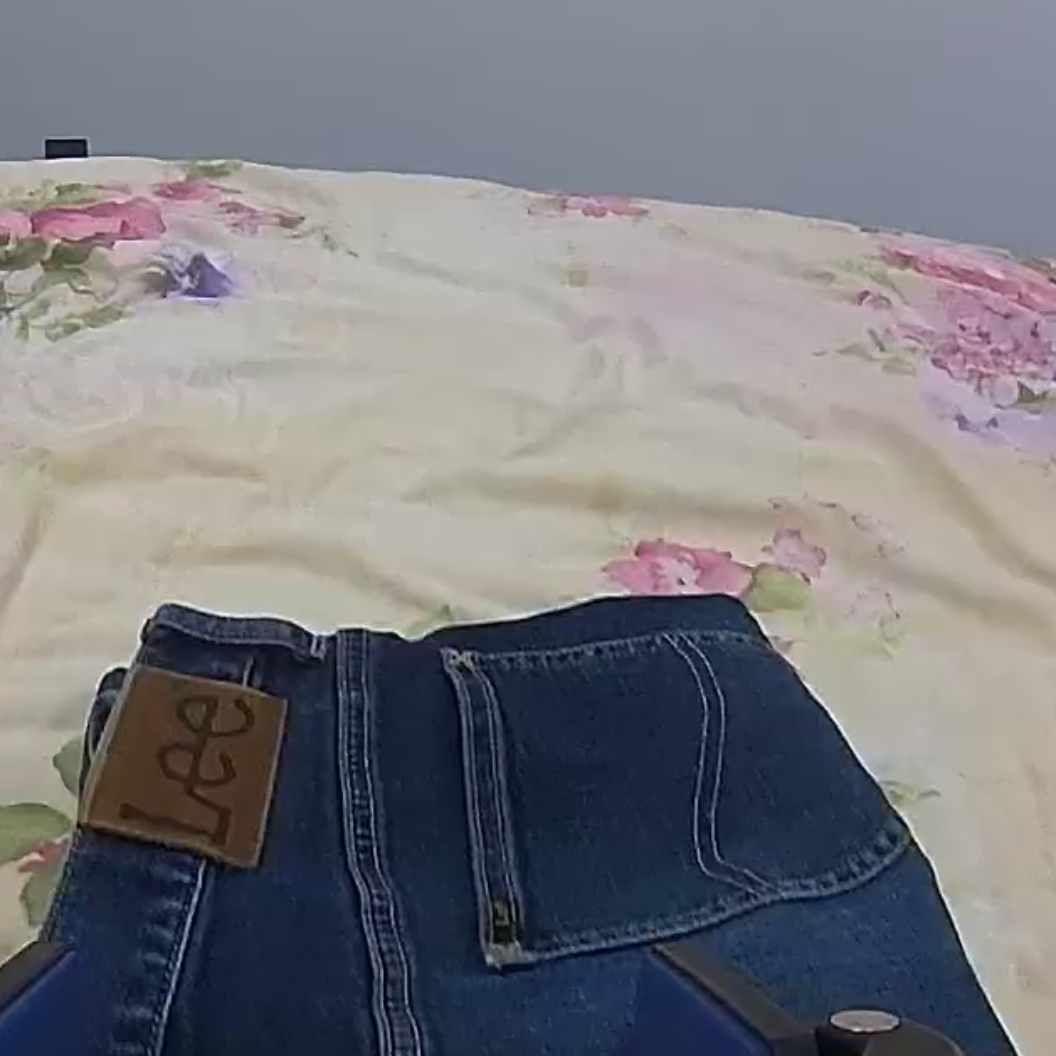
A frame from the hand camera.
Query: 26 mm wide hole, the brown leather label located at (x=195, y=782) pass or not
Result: No.
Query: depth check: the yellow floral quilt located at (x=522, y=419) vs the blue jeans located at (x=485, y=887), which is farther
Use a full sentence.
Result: In this photo, of the yellow floral quilt located at (x=522, y=419) and the blue jeans located at (x=485, y=887), the more distant one is the yellow floral quilt.
